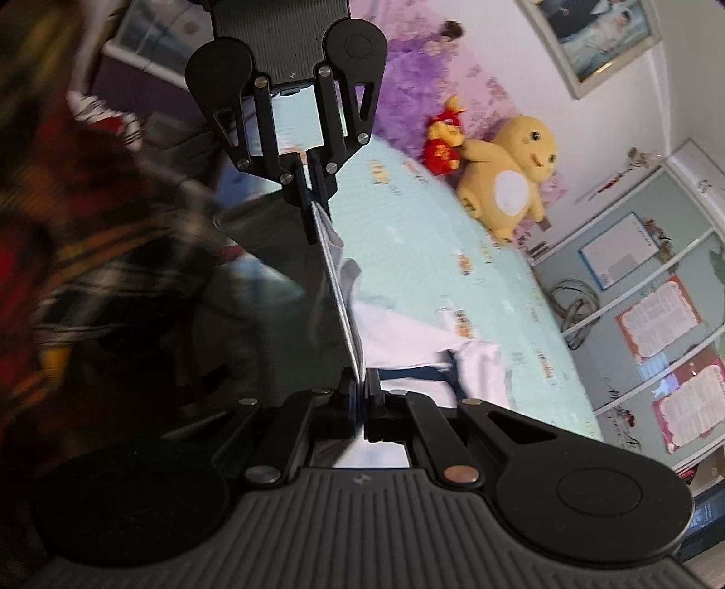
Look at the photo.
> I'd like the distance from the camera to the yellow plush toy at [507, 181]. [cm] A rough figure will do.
135 cm
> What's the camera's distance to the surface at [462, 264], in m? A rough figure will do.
0.92 m
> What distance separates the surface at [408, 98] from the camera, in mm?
1101 mm
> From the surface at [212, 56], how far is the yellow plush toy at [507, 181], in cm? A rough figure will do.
144 cm
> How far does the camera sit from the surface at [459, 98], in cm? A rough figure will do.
125 cm
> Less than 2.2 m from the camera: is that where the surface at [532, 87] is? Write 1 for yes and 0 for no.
1
